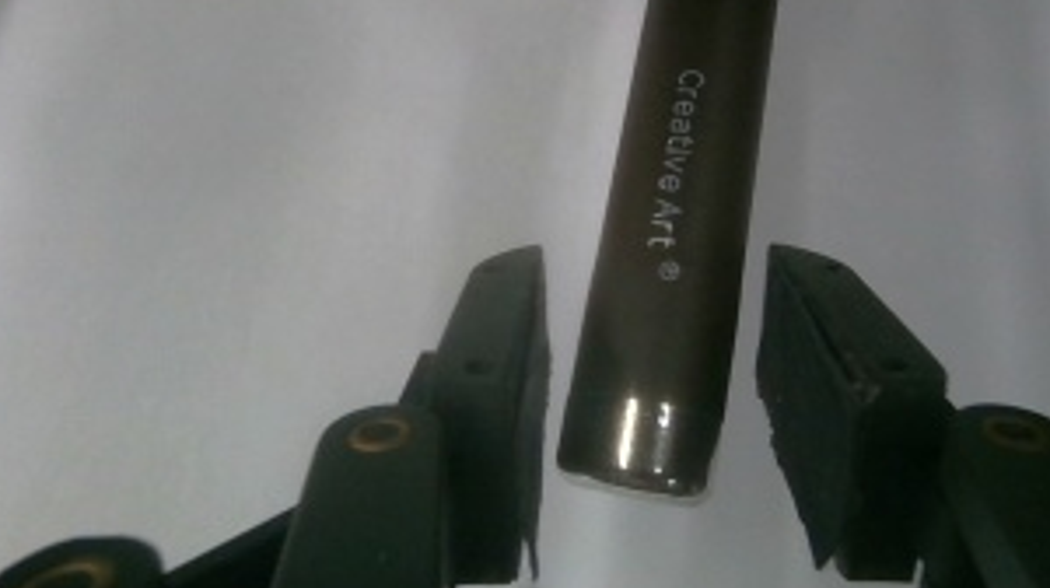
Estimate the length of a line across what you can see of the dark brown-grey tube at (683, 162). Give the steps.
Physical size ≈ 1.8 cm
Edges: (619, 150), (753, 176)
Size in the image = sqrt((753 - 619)^2 + (176 - 150)^2) = 136 px
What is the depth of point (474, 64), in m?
0.183
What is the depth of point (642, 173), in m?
0.097
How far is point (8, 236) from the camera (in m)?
0.178
